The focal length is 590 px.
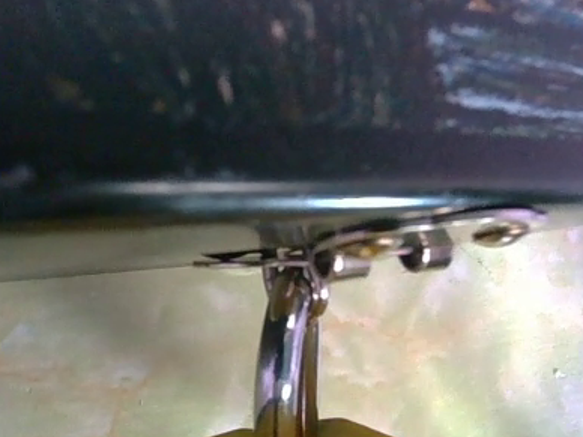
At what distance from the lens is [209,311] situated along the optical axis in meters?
0.12

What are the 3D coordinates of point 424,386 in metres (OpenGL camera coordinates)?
(0.034, -0.044, -0.153)

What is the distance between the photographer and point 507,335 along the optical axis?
0.17m

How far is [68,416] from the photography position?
4.06 inches

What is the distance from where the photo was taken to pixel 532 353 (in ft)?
0.59

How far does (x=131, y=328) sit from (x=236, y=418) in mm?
30

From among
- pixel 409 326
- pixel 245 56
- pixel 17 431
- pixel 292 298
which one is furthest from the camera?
pixel 409 326

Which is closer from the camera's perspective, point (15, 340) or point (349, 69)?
point (349, 69)

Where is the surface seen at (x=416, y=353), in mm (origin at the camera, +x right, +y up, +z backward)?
(33, -35, -153)

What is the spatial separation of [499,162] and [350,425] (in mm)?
50

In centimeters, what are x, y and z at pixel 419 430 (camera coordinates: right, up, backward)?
(3.3, -5.4, -15.0)

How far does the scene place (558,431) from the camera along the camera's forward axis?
0.18 meters

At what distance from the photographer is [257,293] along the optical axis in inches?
5.09

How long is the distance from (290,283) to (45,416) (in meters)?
0.06

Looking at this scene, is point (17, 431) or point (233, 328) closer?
point (17, 431)

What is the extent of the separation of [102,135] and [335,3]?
23 mm

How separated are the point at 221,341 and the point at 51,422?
0.118 feet

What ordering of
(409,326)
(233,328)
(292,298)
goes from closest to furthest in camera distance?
1. (292,298)
2. (233,328)
3. (409,326)

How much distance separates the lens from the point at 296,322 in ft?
0.24

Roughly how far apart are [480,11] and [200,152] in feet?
0.10

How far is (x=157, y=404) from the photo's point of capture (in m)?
0.11

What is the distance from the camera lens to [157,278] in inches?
4.57
